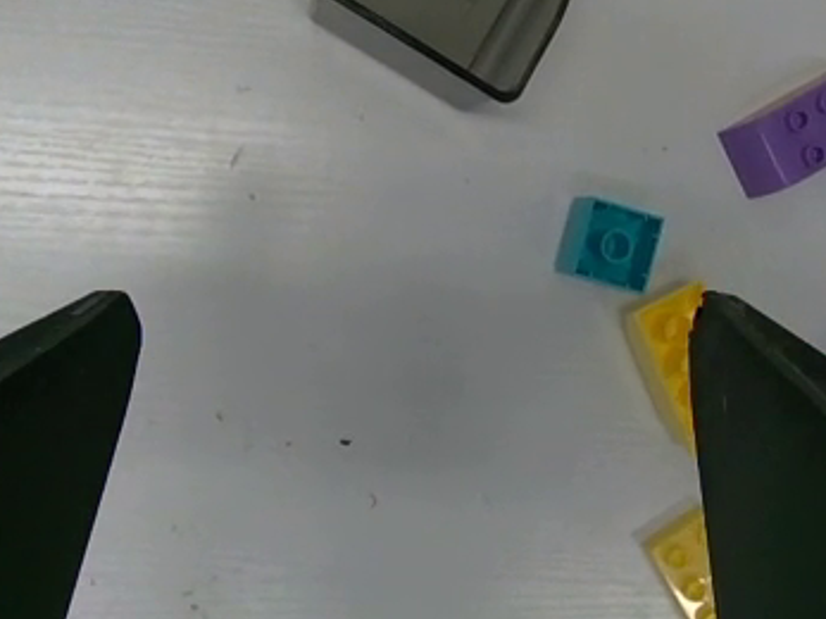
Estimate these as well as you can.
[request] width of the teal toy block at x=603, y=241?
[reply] 36 mm
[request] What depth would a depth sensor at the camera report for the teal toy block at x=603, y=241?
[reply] 363 mm
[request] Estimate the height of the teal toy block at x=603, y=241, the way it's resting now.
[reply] 22 mm
